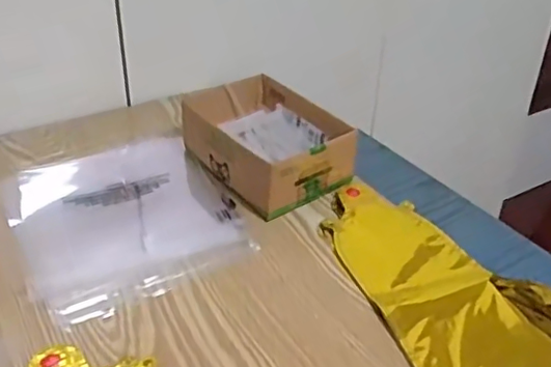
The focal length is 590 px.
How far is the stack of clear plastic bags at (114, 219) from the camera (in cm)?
60.5
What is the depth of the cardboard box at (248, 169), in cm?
67.3
